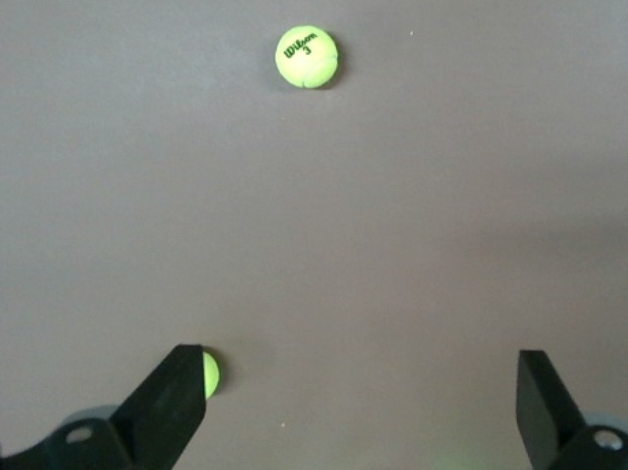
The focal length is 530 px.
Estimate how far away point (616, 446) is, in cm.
10.3
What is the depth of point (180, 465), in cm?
71.6
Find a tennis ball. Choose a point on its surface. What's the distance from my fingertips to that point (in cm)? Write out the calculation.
Where the fingertips would meet: at (361, 379), depth ≈ 16.4 cm
Tennis ball: at (306, 55), depth ≈ 57.3 cm
Forward = object depth - fingertip depth = 57.3 - 16.4 = 40.9 cm
Right of the fingertips ≈ -8.5 cm
Down from the fingertips ≈ -19.5 cm
Distance = √(forward² + right² + down²) = √(40.9² + (-8.5)² + (-19.5)²) = 46.1 cm
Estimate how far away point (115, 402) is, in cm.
70.1
